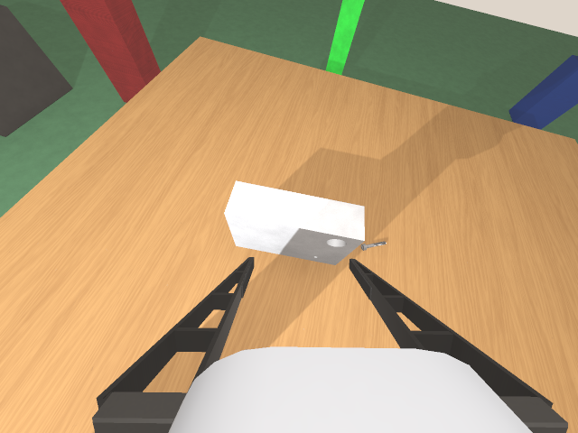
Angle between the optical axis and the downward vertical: 28°
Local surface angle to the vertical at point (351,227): 90°
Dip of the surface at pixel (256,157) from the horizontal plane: 0°
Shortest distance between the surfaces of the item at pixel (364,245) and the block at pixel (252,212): 3 cm
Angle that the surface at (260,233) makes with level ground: 90°
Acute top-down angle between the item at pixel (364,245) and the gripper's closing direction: 14°
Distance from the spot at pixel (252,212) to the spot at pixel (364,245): 18 cm
